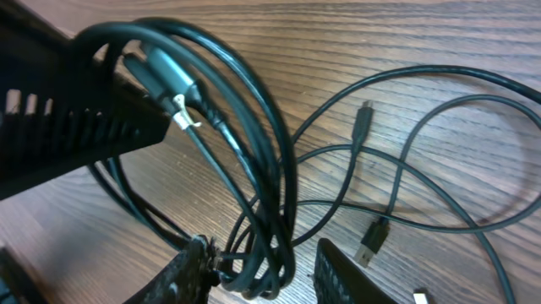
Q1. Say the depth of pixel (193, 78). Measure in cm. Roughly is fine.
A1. Close to 9 centimetres.

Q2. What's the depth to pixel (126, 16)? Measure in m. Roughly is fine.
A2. 0.34 metres from the camera.

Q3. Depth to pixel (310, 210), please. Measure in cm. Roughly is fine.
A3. Roughly 22 centimetres from the viewpoint.

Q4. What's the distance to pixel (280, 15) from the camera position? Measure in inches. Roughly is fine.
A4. Roughly 10 inches from the viewpoint.

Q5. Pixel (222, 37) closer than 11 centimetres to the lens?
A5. No

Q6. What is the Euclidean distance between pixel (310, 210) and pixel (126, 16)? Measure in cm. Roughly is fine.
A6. My estimate is 33 centimetres.

